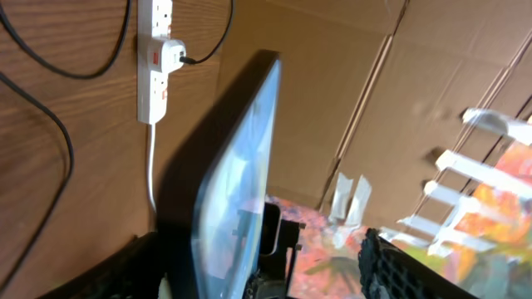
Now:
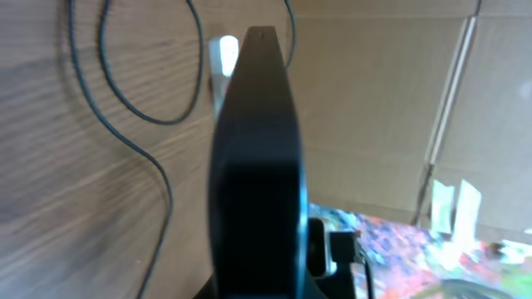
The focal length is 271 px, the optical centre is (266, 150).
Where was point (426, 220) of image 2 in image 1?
[328, 206]
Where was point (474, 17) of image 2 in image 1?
[391, 37]
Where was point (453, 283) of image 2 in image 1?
[339, 260]
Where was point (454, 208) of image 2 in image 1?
[350, 198]
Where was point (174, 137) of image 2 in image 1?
[84, 94]
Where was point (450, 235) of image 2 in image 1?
[343, 220]
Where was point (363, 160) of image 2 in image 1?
[283, 147]
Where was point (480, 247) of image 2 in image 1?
[363, 232]
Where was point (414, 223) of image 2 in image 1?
[317, 208]
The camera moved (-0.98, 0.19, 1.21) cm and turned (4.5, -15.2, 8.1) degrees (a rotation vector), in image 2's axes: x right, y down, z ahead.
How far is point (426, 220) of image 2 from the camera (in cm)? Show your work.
Same point in image 1: (328, 206)
Lens distortion: small
Corrected for the turn = (328, 206) rotated by (-4.5, 15.2, -8.1) degrees = (423, 220)
Disparity in x = 423 - 426 = -3 px, too small to triangulate
Estimated depth ≈ 83.3 cm
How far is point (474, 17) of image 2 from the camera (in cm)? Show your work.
Same point in image 1: (391, 37)
Lens distortion: small
Corrected for the turn = (391, 37) rotated by (-4.5, 15.2, -8.1) degrees = (466, 21)
Disparity in x = 466 - 474 = -8 px, too small to triangulate
Estimated depth ≈ 60.2 cm
